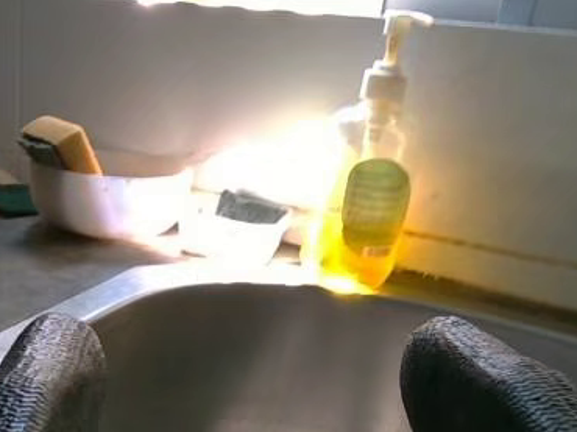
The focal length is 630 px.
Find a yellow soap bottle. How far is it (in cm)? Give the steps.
Location: (351, 239)
Edges: (341, 285), (404, 13)
Span in pixels = √((404 - 341)² + (285 - 13)²) = 279 px
Real span ≈ 18.7 cm
Distance from the camera = focal length × real span / span in pixels = 630 × 18.7 / 279 = 42.2 cm
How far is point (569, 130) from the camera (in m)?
0.44
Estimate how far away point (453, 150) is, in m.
0.47
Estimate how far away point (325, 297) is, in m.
0.46
